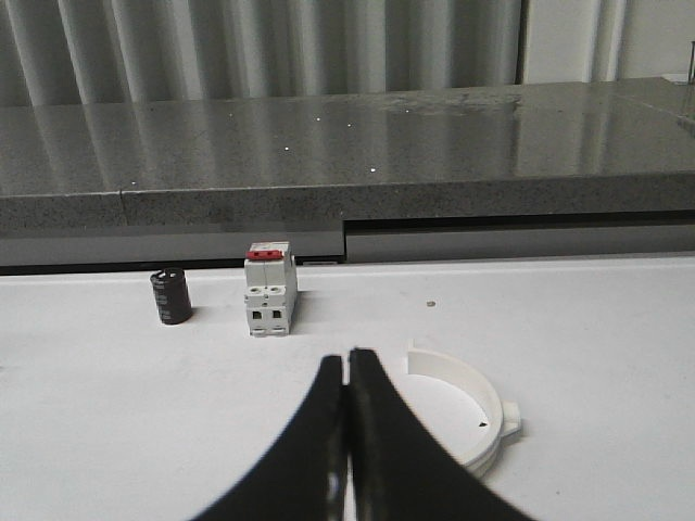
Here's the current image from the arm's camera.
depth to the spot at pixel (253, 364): 441 millimetres
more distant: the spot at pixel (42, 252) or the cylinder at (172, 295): the spot at pixel (42, 252)
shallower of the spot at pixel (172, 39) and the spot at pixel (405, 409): the spot at pixel (405, 409)
